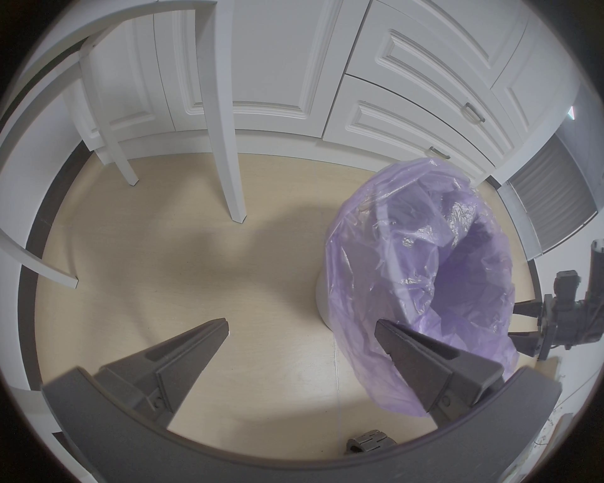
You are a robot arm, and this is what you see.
the depth at the spot at pixel (183,178)? Answer: 0.362 meters
Taking depth into account, what's the distance between the spot at pixel (192,117) and the spot at pixel (179,151)? Answer: 0.141 meters
Give me the depth of the spot at pixel (211,250). Answer: 0.304 meters
Straight-line distance, the spot at pixel (199,259) to the spot at pixel (190,109)? Answer: 0.362 meters
